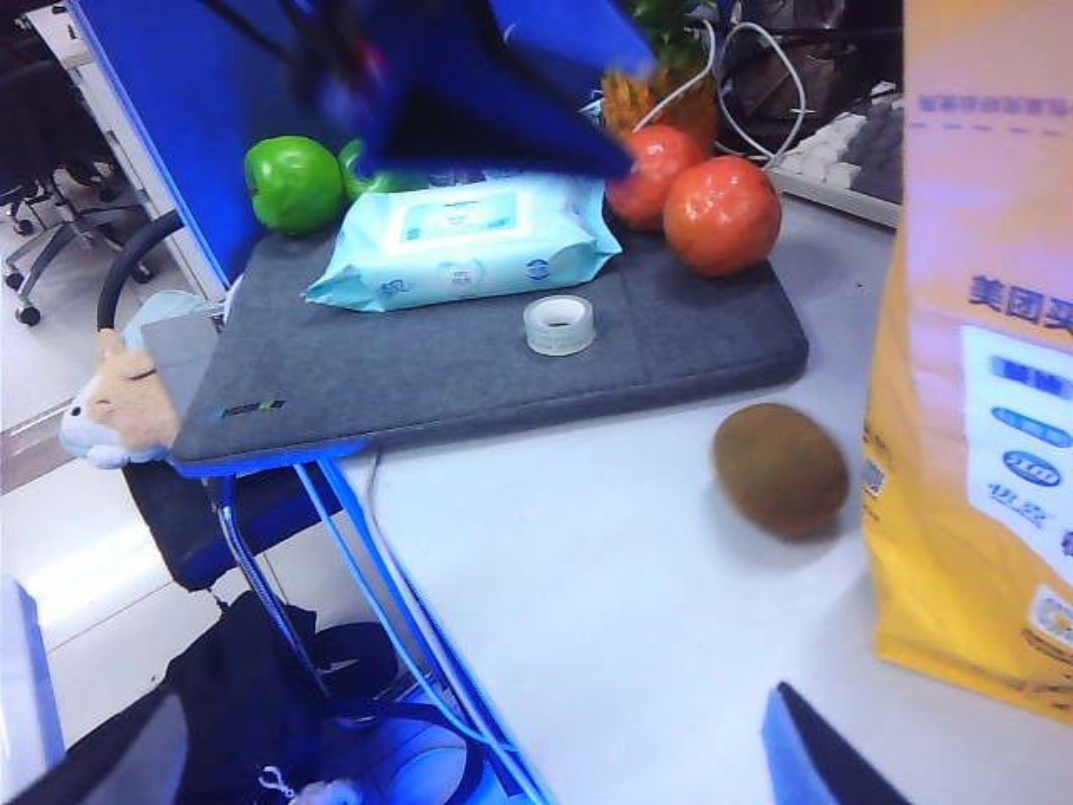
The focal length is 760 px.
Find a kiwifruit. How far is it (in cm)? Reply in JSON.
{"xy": [780, 472], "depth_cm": 37.2}
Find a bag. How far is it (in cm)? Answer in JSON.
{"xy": [990, 386], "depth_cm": 20.2}
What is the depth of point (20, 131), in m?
2.113
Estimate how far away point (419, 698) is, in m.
1.171
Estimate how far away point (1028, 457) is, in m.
0.210
